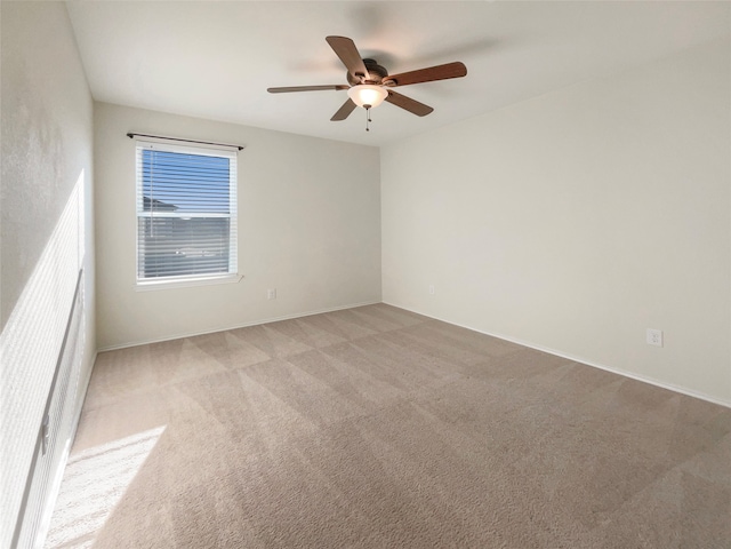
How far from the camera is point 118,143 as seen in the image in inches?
133

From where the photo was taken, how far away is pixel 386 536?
1.36 meters

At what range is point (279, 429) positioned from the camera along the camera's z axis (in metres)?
2.10

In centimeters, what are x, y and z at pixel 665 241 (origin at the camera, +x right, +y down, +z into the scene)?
(223, -24, 258)

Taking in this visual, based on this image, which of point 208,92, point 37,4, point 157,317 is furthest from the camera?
point 157,317

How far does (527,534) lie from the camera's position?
1370 mm

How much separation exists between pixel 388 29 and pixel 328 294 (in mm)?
3370

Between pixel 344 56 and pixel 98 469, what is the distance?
101 inches

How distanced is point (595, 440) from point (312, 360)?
2.17 m

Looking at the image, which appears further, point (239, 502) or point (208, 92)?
point (208, 92)

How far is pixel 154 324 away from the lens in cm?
369

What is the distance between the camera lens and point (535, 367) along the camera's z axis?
3.00 meters

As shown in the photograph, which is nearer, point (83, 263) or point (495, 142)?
point (83, 263)

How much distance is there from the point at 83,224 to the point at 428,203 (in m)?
3.58

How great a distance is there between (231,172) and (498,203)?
3045 mm

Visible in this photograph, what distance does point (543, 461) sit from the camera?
181 centimetres

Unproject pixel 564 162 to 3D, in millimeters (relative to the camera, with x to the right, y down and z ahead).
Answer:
(1807, -1010, 3141)

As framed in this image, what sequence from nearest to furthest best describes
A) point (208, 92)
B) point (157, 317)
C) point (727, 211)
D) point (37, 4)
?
point (37, 4) → point (727, 211) → point (208, 92) → point (157, 317)

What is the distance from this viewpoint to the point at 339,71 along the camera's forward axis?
2.72m

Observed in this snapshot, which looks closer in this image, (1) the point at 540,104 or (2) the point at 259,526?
(2) the point at 259,526

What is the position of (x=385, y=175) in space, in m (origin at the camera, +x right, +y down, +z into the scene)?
(0.30, -1.49, 5.21)

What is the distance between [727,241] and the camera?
2311 mm

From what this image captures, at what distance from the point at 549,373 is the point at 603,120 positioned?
7.00ft
